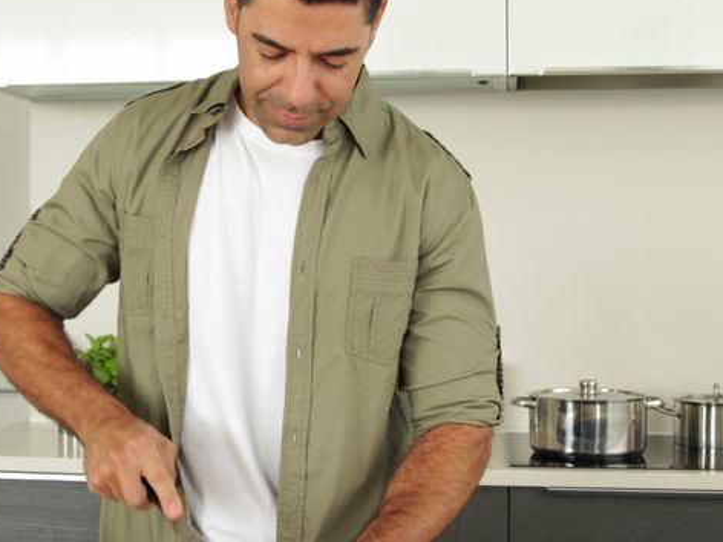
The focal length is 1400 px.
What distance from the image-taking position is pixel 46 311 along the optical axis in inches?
76.5

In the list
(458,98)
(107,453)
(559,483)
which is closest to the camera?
(107,453)

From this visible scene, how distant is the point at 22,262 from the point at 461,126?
2018 millimetres

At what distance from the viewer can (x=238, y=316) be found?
6.39 feet

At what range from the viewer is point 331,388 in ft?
6.27

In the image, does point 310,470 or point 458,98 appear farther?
point 458,98

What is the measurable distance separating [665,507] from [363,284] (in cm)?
144

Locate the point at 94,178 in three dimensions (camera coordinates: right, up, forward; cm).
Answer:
(-38, 13, 197)

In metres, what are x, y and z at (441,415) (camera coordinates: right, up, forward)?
(0.11, -0.19, 1.90)

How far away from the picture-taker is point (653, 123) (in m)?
3.74

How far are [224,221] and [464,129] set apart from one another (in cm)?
189

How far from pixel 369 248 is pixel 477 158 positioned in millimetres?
1886

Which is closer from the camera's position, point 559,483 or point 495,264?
point 559,483

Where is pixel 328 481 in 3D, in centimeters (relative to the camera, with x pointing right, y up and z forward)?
(-5, -29, 192)

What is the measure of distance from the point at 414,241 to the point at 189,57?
1.62 metres

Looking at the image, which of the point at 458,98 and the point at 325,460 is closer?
the point at 325,460

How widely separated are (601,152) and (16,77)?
1.54 meters

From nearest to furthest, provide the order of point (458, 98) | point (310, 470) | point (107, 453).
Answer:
point (107, 453), point (310, 470), point (458, 98)

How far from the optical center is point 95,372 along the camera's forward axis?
341 centimetres

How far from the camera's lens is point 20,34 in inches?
135

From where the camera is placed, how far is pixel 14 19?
11.3ft

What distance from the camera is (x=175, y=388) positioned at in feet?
6.33

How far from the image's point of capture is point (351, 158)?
6.44ft
